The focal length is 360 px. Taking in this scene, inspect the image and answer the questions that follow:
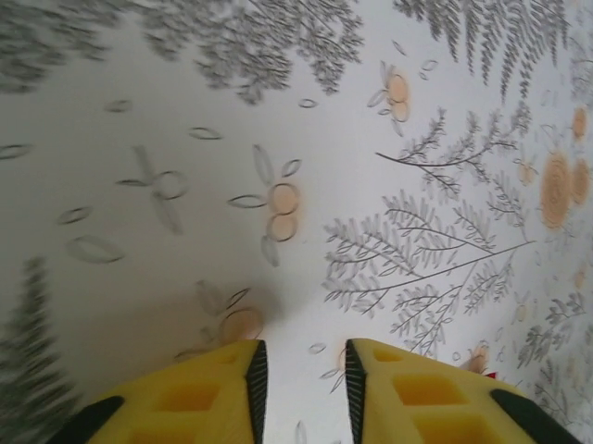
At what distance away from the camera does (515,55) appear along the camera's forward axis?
177 mm

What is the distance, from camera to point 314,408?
11.3cm

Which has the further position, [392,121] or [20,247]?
[392,121]

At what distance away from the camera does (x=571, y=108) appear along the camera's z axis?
0.223 meters

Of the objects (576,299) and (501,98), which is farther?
(576,299)

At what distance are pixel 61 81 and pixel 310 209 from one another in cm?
6.7

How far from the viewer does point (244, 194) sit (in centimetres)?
9.5

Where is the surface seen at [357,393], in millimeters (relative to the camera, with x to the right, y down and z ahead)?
(13, 39, 82)

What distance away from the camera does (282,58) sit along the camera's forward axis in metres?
0.099

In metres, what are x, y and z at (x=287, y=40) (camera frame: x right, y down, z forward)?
(-0.003, -0.051, 0.099)

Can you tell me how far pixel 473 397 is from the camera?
0.201ft

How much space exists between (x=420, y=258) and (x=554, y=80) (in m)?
0.153

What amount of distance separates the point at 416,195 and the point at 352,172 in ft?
0.114

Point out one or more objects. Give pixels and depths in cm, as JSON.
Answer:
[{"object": "flowered cloth", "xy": [138, 139], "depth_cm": 7.9}]

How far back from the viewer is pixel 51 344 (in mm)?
72

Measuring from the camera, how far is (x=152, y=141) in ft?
0.264

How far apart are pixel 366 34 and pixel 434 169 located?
5.7 cm

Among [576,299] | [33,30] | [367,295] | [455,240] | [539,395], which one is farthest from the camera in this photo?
[576,299]
